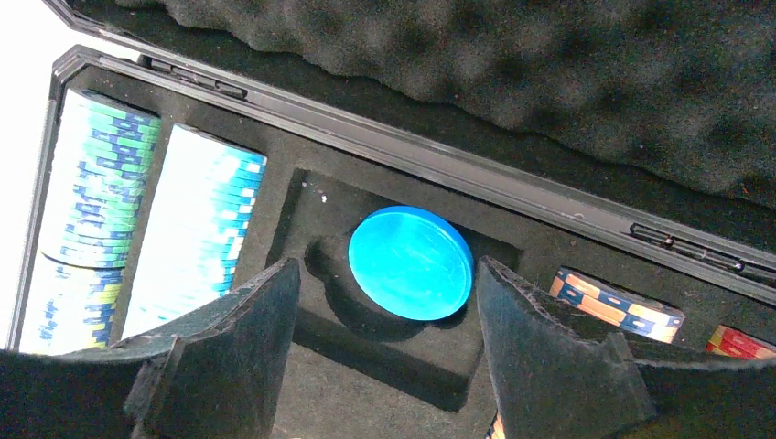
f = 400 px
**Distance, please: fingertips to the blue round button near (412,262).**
0.011 metres

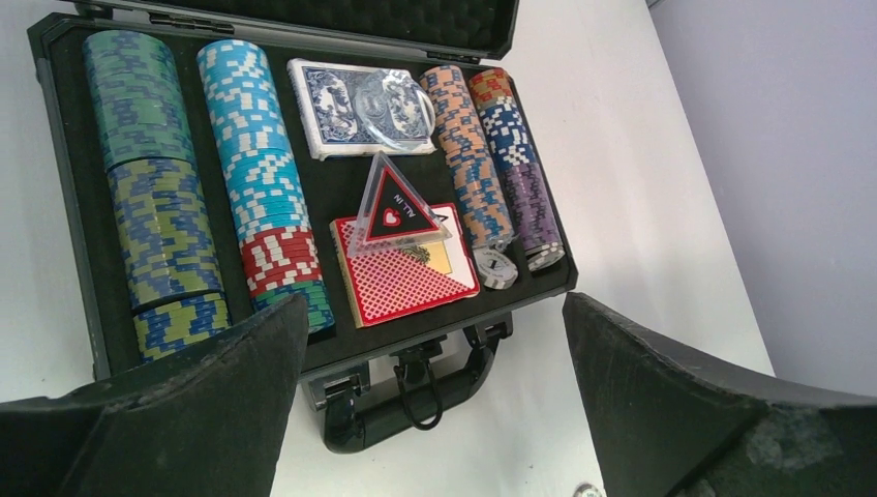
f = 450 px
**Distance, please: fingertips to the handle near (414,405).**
0.172 metres

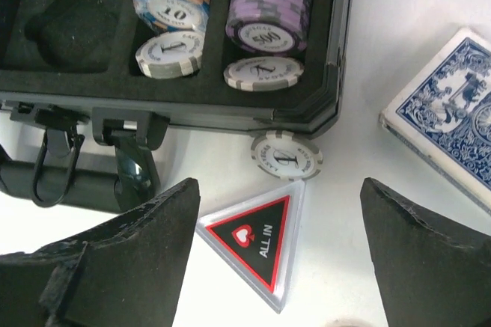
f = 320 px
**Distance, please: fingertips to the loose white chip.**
0.026 metres

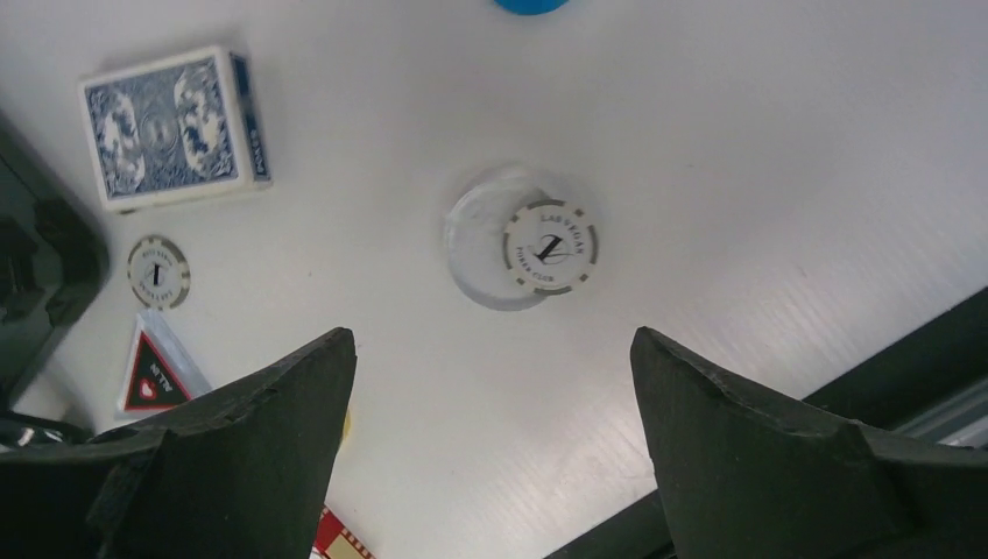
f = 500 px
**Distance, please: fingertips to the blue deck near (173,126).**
0.198 metres

